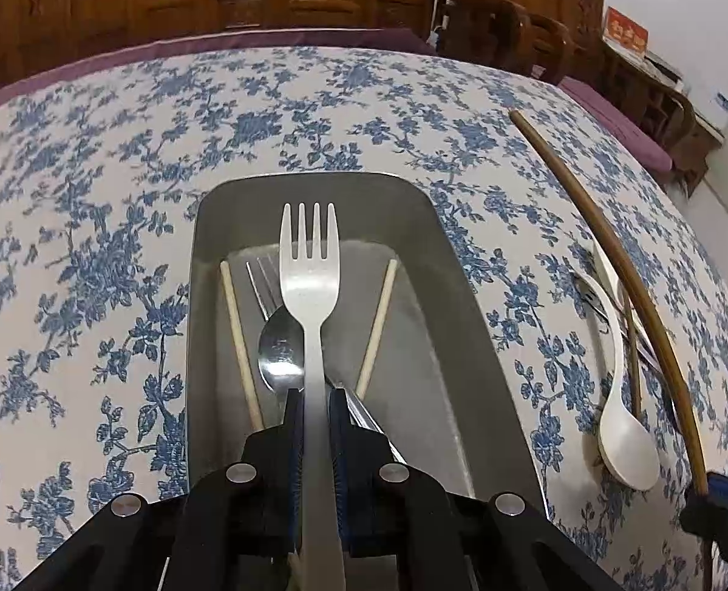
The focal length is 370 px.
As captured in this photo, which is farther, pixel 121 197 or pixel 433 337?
pixel 121 197

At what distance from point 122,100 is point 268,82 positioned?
18.4 cm

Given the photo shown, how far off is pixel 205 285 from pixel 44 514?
0.152m

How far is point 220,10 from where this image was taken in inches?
32.23

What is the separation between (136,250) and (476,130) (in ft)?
1.190

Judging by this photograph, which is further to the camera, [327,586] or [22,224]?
[22,224]

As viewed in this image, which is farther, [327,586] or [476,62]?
[476,62]

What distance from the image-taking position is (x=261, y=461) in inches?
3.25

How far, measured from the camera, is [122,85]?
0.365 metres

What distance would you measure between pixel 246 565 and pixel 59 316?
180 mm

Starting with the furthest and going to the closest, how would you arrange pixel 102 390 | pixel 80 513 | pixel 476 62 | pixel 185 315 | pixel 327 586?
pixel 476 62 > pixel 185 315 > pixel 102 390 > pixel 80 513 > pixel 327 586

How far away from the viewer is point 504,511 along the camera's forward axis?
6.6cm

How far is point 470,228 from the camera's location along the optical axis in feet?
0.898

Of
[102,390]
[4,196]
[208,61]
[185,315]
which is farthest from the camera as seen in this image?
[208,61]

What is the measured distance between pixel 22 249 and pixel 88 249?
6.9cm

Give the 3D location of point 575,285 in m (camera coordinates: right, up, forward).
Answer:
(0.167, 0.009, 0.261)

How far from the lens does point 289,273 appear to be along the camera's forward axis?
155 millimetres

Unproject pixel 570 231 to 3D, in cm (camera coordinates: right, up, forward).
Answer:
(19.0, 5.9, 30.0)

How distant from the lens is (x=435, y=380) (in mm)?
194

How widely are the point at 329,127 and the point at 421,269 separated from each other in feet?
0.643

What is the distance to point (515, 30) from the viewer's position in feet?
1.933

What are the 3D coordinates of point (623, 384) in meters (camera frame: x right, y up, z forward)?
(0.188, -0.061, 0.215)

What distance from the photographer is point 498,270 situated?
0.827 ft
